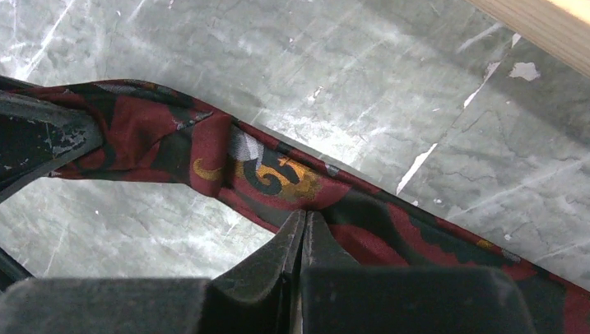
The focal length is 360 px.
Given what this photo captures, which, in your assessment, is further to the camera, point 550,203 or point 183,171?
point 183,171

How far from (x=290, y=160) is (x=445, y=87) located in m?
0.065

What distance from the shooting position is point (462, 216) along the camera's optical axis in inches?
5.22

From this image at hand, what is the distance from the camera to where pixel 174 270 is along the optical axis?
0.197 meters

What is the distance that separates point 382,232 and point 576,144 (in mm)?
73

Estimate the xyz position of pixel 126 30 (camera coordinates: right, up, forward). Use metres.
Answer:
(-0.077, 0.063, 0.171)

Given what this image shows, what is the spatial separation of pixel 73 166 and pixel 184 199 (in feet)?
0.168

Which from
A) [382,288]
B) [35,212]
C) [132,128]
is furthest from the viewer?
[35,212]

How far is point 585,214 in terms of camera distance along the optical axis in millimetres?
116

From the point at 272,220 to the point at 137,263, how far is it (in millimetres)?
98

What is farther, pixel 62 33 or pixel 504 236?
pixel 62 33

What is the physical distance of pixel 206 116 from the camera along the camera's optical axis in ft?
0.475

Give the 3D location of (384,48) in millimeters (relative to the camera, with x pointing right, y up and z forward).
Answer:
(33, 43, 130)

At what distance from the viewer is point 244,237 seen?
0.174m

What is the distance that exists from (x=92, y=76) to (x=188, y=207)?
0.265ft

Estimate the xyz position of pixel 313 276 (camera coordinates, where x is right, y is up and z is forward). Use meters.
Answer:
(0.002, -0.010, 0.034)

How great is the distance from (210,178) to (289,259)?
7.0 centimetres

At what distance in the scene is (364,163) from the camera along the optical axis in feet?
0.468

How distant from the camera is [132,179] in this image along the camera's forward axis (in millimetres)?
159

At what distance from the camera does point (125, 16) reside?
0.169 m

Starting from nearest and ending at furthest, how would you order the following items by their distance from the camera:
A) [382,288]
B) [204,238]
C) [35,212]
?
1. [382,288]
2. [204,238]
3. [35,212]

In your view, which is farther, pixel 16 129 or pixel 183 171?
pixel 183 171

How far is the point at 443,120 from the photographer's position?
0.418 feet
